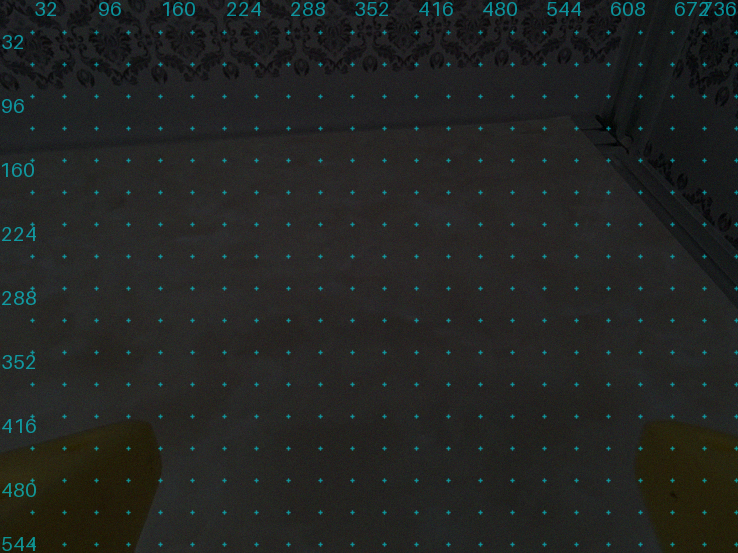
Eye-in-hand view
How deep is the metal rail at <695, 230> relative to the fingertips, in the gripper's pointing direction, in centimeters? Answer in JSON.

{"result_cm": 24.7}

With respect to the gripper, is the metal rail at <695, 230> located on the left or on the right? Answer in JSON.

{"result": "right"}

